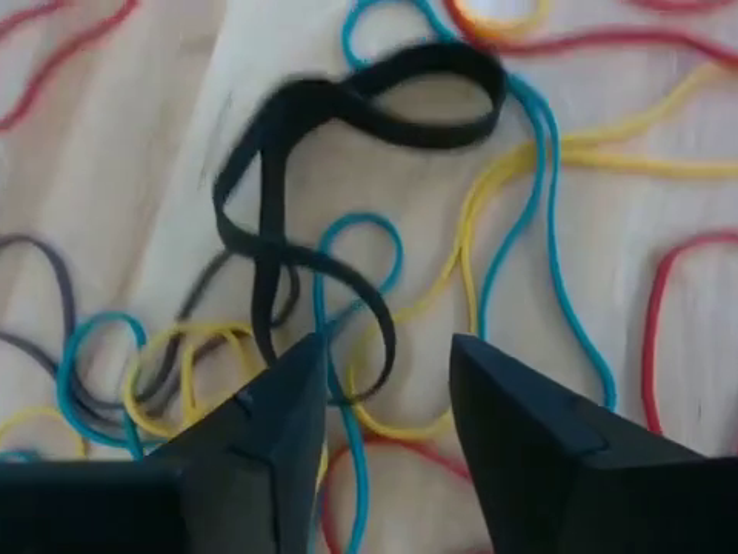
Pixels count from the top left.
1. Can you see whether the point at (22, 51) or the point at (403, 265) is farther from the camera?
Probably the point at (22, 51).
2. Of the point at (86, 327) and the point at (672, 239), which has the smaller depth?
Looks like the point at (672, 239).
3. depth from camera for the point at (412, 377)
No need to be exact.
Estimated at 13 centimetres.
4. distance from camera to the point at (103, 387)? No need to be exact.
I'd estimate 15 centimetres.
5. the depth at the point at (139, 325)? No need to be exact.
It's roughly 15 centimetres from the lens.
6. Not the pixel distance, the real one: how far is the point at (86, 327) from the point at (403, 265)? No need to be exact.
They're about 10 centimetres apart.
